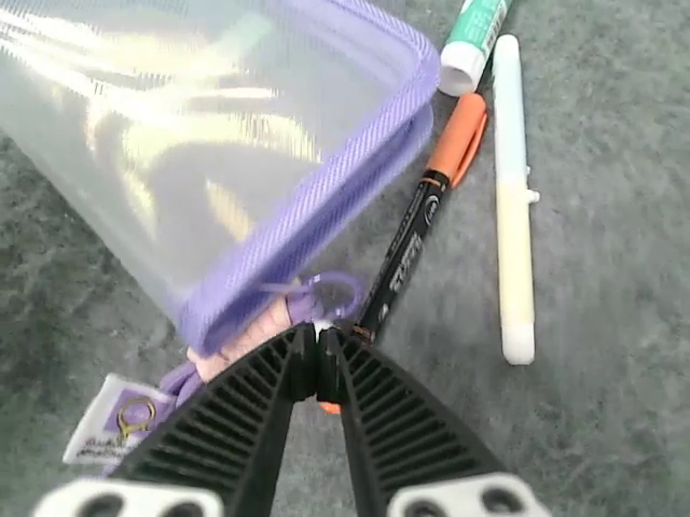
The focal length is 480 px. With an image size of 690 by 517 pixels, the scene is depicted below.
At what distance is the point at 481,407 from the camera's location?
0.588 ft

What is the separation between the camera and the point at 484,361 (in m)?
0.184

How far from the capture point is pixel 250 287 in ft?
0.465

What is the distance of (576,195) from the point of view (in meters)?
0.205

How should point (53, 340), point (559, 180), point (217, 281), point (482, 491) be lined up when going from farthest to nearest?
1. point (559, 180)
2. point (53, 340)
3. point (217, 281)
4. point (482, 491)

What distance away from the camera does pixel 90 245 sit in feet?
0.639

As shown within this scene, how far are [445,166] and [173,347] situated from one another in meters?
0.128

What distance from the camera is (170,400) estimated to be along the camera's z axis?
0.551ft

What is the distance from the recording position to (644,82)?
0.224 m

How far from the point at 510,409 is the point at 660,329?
6.8 centimetres

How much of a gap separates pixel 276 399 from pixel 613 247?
6.27 inches

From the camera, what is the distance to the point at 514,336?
0.583 ft

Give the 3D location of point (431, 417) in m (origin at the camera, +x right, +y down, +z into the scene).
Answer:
(0.014, 0.030, 0.093)

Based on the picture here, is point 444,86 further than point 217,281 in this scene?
Yes

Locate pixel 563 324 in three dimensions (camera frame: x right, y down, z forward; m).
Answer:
(0.080, 0.025, 0.189)

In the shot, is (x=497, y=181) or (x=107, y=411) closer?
(x=107, y=411)

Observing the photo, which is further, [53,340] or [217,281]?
[53,340]

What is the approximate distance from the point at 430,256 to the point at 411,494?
12.9 cm

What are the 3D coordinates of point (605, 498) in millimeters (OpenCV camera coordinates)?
(87, 84, 171)

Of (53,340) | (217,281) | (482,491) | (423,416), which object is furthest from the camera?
(53,340)

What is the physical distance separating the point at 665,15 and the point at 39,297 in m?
0.308

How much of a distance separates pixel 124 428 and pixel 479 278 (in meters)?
0.137

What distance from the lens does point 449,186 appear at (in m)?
0.202
